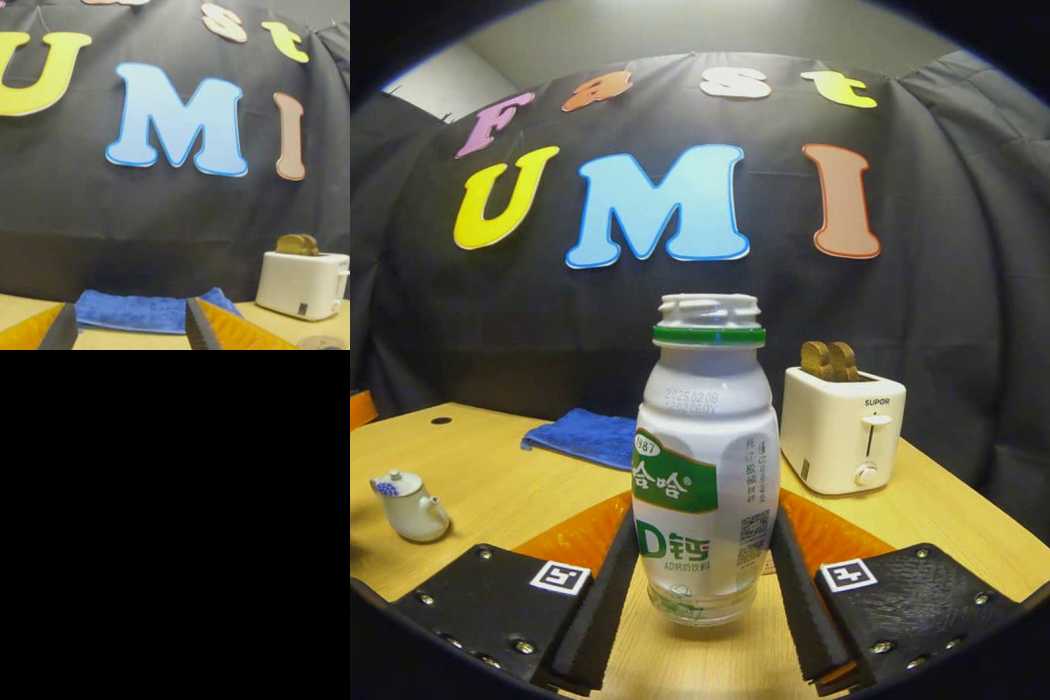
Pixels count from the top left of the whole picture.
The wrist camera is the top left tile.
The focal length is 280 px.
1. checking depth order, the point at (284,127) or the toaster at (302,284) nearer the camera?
the toaster at (302,284)
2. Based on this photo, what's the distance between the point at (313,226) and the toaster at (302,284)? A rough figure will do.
35 centimetres
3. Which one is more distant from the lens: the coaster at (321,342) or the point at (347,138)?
the point at (347,138)
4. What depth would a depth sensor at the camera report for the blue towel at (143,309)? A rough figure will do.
53 centimetres
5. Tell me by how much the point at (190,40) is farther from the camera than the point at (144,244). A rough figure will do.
21 centimetres
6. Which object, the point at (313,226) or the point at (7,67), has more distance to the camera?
the point at (313,226)
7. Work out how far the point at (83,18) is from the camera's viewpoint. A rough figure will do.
75 centimetres
